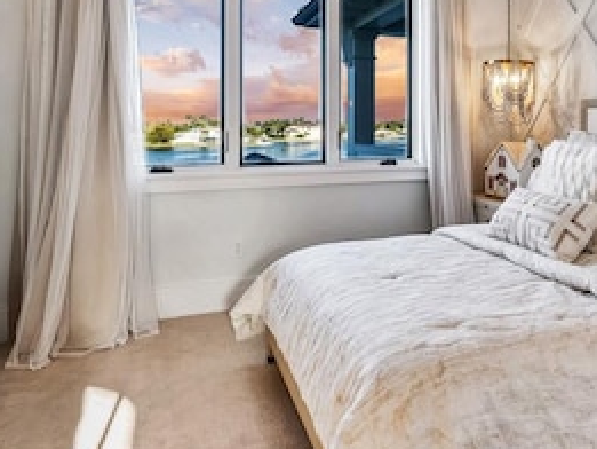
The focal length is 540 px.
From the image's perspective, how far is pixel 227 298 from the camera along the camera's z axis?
12.7ft

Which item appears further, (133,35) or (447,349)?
(133,35)

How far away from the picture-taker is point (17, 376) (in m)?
3.12

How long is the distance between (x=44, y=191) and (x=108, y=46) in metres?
0.84

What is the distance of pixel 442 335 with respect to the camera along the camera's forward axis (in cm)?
153

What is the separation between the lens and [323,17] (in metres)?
3.75

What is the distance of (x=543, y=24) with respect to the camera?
3.50 meters

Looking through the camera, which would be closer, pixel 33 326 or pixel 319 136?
pixel 33 326

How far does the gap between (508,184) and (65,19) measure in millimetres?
2850

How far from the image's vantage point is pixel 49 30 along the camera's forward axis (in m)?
3.18

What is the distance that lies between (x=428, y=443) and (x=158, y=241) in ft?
8.78

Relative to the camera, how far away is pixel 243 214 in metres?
3.80

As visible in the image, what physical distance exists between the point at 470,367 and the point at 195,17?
304 centimetres

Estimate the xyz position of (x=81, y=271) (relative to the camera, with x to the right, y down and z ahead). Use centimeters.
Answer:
(-110, 20, 338)

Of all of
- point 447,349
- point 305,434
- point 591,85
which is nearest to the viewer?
point 447,349

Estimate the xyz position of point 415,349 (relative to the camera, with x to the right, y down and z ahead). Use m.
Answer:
(0.32, 0.32, 1.48)

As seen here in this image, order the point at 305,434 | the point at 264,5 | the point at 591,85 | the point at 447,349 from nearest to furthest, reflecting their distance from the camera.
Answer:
the point at 447,349 < the point at 305,434 < the point at 591,85 < the point at 264,5

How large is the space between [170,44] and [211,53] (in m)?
0.25

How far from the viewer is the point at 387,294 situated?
193 centimetres

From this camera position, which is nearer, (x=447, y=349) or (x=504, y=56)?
(x=447, y=349)

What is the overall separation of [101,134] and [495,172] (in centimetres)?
251

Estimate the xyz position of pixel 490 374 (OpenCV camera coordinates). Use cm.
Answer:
(50, 37, 139)

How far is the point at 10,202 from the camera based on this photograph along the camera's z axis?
3.50 meters
